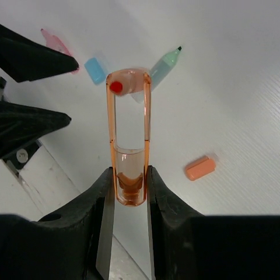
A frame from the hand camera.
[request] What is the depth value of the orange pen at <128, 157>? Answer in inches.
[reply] About 5.7in from the camera.
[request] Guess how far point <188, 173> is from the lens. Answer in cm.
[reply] Maybe 33.7cm.
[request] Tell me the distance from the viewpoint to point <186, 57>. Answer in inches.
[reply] The camera is 13.5in from point <186, 57>.
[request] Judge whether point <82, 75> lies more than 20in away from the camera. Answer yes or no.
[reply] no
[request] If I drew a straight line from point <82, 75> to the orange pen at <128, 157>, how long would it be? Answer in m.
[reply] Approximately 0.307m.
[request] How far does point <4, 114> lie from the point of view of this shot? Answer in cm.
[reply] I'd estimate 17.5cm.
